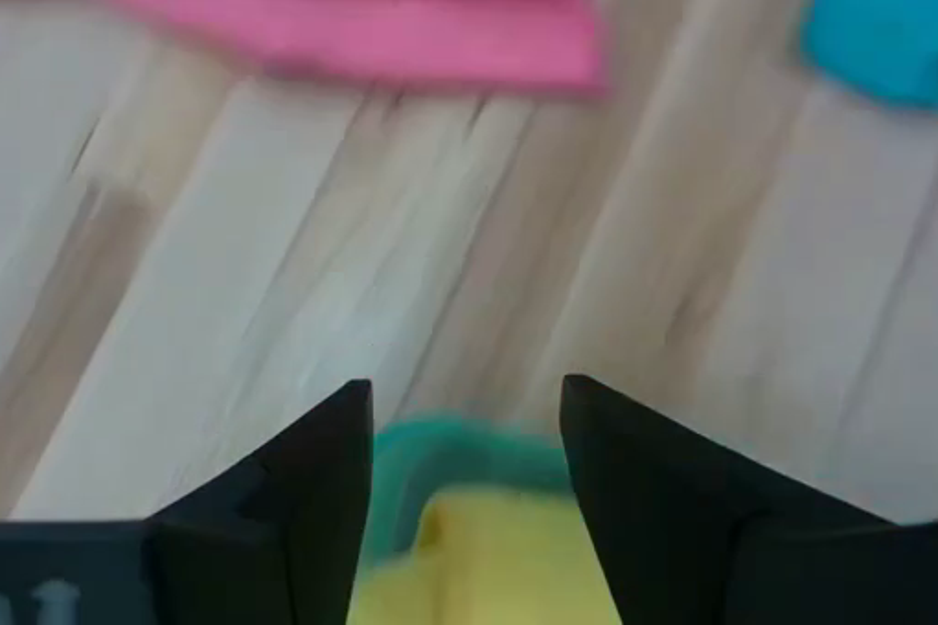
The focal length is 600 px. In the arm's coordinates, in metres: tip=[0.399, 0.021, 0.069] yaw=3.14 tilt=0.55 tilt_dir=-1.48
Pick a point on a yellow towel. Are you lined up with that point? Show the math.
Yellow towel: at (499, 552)
Spot straight below the gripper: (456, 411)
Gap right in the picture ~ 0.010 m
Gap up in the picture ~ -0.038 m
Picture right, in the arm's axes = (cos(yaw), sin(yaw)) = (cos(3.14), sin(3.14)) = (-1.000, 0.002)
Picture up, in the arm's axes = (-sin(yaw), cos(yaw)) = (-0.002, -1.000)
Move = gap right * picture right + gap up * picture up = 0.010 * (-1.000, 0.002) + (-0.038) * (-0.002, -1.000) = (-0.010, 0.038) m
New position = tip + move = (0.399, 0.021) + (-0.010, 0.038) = (0.389, 0.059) m
Length of the move = sqrt((-0.010)**2 + 0.038**2) = 0.039 m
Lined up (within 0.02 m)? 0.039 >= 0.02, so no
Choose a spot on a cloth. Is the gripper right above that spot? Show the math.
Cloth: at (900, 15)
Spot straight below the gripper: (456, 411)
Gap right in the picture ~ 0.139 m
Gap up in the picture ~ 0.118 m
Picture right, in the arm's axes = (cos(yaw), sin(yaw)) = (cos(3.14), sin(3.14)) = (-1.000, 0.002)
Picture up, in the arm's axes = (-sin(yaw), cos(yaw)) = (-0.002, -1.000)
Move = gap right * picture right + gap up * picture up = 0.139 * (-1.000, 0.002) + 0.118 * (-0.002, -1.000) = (-0.139, -0.118) m
New position = tip + move = (0.399, 0.021) + (-0.139, -0.118) = (0.260, -0.097) m
Length of the move = sqrt((-0.139)**2 + (-0.118)**2) = 0.182 m
Lined up (within 0.02 m)? 0.182 >= 0.02, so no
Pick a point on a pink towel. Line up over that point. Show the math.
Pink towel: at (400, 24)
Spot straight below the gripper: (456, 411)
Gap right in the picture ~ -0.016 m
Gap up in the picture ~ 0.125 m
Picture right, in the arm's axes = (cos(yaw), sin(yaw)) = (cos(3.14), sin(3.14)) = (-1.000, 0.002)
Picture up, in the arm's axes = (-sin(yaw), cos(yaw)) = (-0.002, -1.000)
Move = gap right * picture right + gap up * picture up = -0.016 * (-1.000, 0.002) + 0.125 * (-0.002, -1.000) = (0.016, -0.125) m
New position = tip + move = (0.399, 0.021) + (0.016, -0.125) = (0.415, -0.104) m
Length of the move = sqrt(0.016**2 + (-0.125)**2) = 0.126 m
Lined up before the move (within 0.02 m)? 0.126 >= 0.02, so no
